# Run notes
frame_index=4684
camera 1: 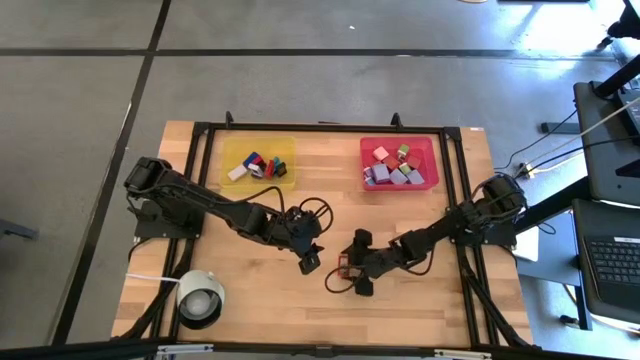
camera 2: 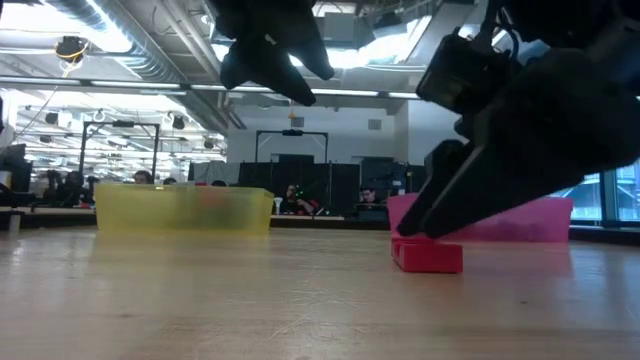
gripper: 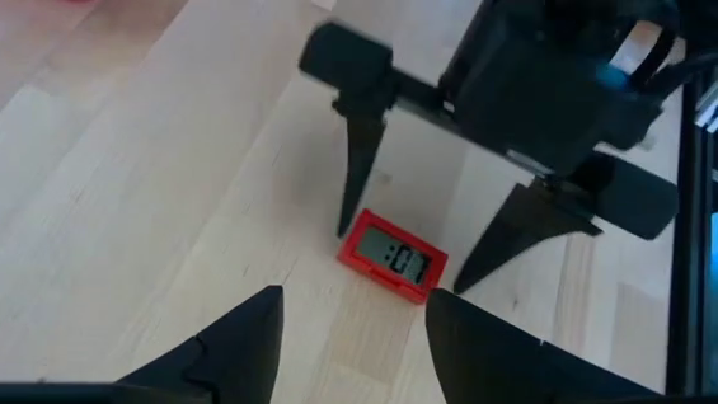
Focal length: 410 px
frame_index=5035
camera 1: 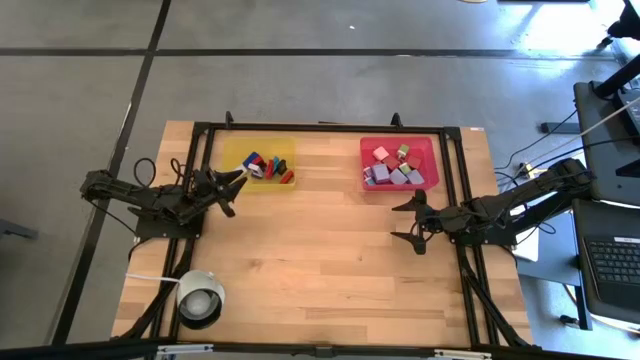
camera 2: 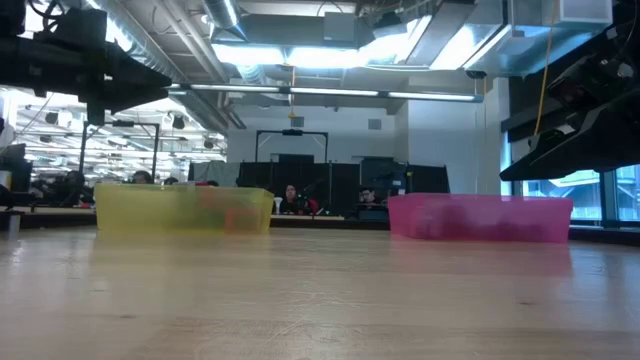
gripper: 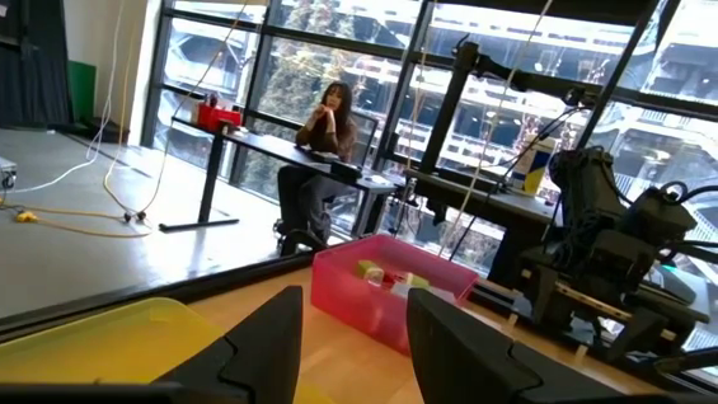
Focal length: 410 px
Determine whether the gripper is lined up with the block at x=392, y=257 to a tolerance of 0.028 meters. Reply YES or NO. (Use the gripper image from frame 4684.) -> NO
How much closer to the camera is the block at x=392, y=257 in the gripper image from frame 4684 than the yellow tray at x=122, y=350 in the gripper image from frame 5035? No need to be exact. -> 0.07 meters
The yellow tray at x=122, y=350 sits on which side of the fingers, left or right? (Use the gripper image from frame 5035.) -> left
